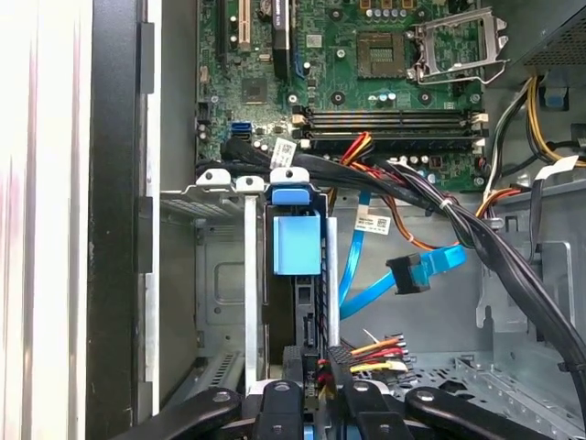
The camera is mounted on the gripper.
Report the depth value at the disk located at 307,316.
Maybe 6.6 inches.
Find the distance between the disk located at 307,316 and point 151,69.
I get 5.1 inches.
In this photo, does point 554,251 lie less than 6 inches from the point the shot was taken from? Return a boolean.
False
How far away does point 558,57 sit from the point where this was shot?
Close to 10.8 inches.
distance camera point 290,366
Around 5.6 inches.
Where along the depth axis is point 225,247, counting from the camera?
Depth: 12.5 inches.
